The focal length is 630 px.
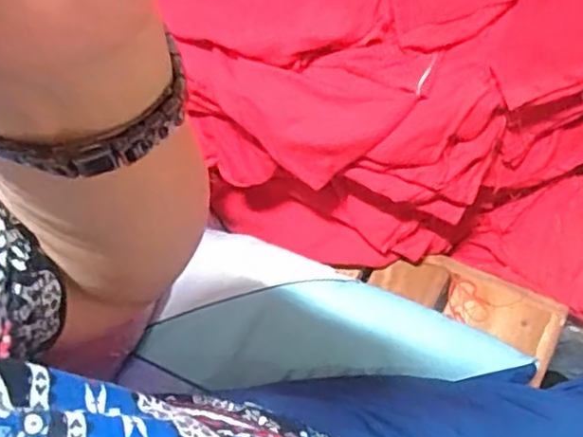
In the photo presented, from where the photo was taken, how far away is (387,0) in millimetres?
517

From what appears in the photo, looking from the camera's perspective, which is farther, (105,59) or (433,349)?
(433,349)

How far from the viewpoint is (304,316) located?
0.578 meters

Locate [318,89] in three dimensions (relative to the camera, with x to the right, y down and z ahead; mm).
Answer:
(25, -106, 545)

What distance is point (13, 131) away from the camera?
0.553 ft

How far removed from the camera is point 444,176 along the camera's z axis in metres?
0.551

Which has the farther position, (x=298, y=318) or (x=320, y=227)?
(x=320, y=227)

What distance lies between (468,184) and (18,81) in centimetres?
46.0

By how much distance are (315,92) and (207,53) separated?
0.323ft

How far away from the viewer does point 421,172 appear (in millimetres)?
555

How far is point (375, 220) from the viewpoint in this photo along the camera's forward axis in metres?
0.638

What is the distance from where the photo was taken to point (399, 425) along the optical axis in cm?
44.4

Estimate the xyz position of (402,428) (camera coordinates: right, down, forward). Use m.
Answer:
(0.081, 0.155, 0.442)

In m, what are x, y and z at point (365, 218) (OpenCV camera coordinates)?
(0.077, 0.000, 0.645)

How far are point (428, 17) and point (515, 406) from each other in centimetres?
32.3

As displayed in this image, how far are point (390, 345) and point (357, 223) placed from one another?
148 millimetres

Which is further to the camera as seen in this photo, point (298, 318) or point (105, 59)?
point (298, 318)

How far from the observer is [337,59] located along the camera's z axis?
1.776 ft

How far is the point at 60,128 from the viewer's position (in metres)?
0.170

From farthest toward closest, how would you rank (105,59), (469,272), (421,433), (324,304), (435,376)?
1. (469,272)
2. (324,304)
3. (435,376)
4. (421,433)
5. (105,59)

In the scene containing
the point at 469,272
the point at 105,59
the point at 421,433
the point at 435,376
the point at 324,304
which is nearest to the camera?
the point at 105,59

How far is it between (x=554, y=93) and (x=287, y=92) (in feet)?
0.733

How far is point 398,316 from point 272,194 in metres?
0.201
